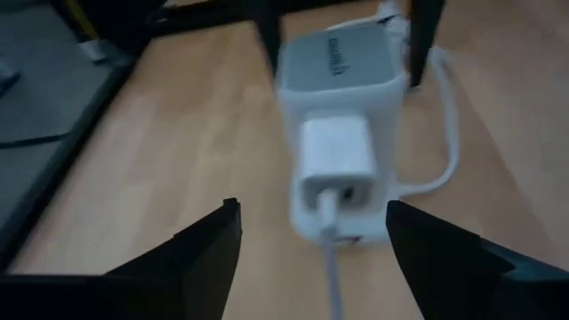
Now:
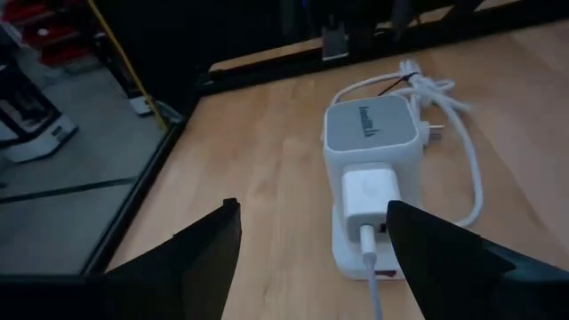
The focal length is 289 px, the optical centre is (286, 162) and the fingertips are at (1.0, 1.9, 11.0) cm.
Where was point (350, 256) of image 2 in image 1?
[308, 221]
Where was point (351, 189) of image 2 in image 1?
[313, 142]
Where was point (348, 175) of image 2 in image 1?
[310, 124]
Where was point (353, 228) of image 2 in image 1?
[311, 192]
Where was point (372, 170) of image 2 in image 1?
[339, 118]
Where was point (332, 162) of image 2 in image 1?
[290, 106]
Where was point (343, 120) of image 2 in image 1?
[307, 54]
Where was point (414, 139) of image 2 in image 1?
[394, 79]
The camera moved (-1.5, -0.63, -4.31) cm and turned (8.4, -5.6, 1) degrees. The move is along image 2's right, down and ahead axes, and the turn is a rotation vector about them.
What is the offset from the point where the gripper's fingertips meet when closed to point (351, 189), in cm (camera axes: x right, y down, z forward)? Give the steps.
In image 1: (313, 142)
Lens distortion: small
Corrected for the turn = (313, 142) rotated by (-8.4, 5.6, -1) degrees = (342, 184)
Parallax in x = 342 − 351 = -9 px, too small to triangulate
Estimated depth ≈ 17.2 cm
Right of the camera = (x − centre x) × depth ÷ focal length = (351 − 286) × 17.2 ÷ 289 = 3.9 cm
Down from the camera = (y − centre y) × depth ÷ focal length = (189 − 162) × 17.2 ÷ 289 = 1.6 cm
Offset = (right, down, depth) − fingertips = (3.9, 1.6, 17.2) − (1.0, 1.9, 11.0) = (2.9, -0.3, 6.2) cm
Is that point where the fingertips would close? no
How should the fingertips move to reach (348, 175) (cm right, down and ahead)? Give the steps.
In image 1: (310, 124)
Lens distortion: small, but the point shifts too little to triangulate reliably
Estimated depth ≈ 18.0 cm
Right of the camera = (x − centre x) × depth ÷ focal length = (348 − 286) × 18.0 ÷ 289 = 3.9 cm
Down from the camera = (y − centre y) × depth ÷ focal length = (175 − 162) × 18.0 ÷ 289 = 0.8 cm
Offset = (right, down, depth) − fingertips = (3.9, 0.8, 18.0) − (1.0, 1.9, 11.0) = (2.9, -1.1, 7.0) cm
Is that point where the fingertips would close? no
